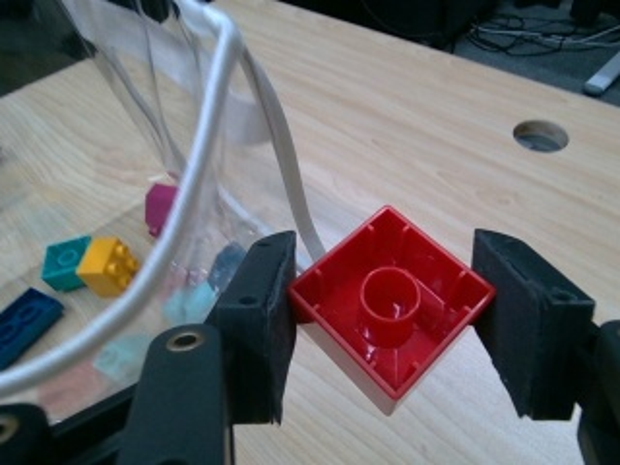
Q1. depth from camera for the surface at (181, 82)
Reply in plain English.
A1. I'd say 247 millimetres.

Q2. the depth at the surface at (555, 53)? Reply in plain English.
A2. It's about 1615 millimetres away.

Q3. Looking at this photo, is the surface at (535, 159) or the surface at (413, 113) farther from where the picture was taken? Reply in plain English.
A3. The surface at (413, 113), it's more distant.

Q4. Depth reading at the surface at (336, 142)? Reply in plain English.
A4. I'd estimate 407 millimetres.

